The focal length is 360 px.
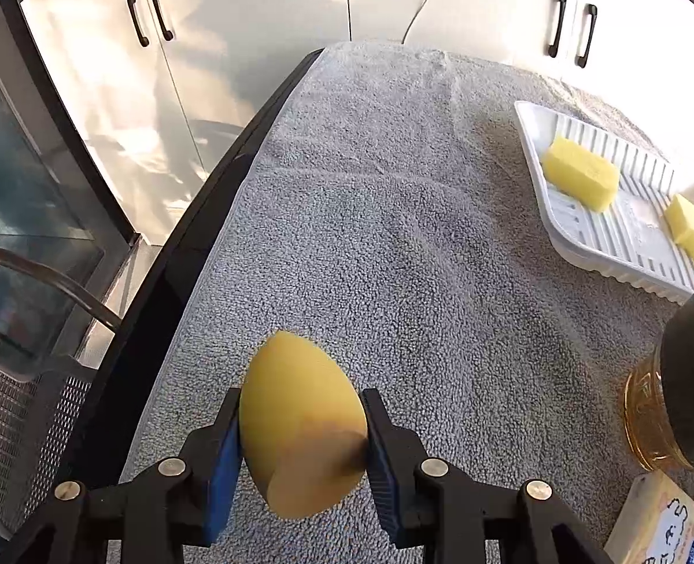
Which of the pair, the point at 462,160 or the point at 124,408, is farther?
the point at 462,160

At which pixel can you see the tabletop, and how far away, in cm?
(362, 240), 21.1 cm

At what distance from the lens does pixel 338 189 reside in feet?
0.77

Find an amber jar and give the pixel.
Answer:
[663,420]

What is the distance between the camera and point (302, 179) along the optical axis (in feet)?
0.79

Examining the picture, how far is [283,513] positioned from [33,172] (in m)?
1.16

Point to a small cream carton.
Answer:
(657, 541)

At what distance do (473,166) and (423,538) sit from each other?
256mm

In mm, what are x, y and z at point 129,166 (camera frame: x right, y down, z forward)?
(-598, -341, 840)

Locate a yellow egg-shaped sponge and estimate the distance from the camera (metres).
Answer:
(301,431), 0.083 metres

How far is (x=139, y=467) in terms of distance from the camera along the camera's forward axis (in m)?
0.13

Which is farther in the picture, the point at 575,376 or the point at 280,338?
the point at 575,376

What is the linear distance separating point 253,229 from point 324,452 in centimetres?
15.9

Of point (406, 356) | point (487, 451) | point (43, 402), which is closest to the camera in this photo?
point (487, 451)

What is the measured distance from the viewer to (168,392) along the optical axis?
0.506ft

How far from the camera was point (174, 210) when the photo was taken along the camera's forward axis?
97.9 cm

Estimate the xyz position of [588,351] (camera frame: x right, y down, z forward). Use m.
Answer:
(0.139, 0.036, 0.168)

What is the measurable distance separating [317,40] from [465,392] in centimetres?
61.4

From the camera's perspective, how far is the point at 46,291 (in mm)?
933

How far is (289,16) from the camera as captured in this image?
19.37 inches

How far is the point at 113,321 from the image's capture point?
1.431 feet
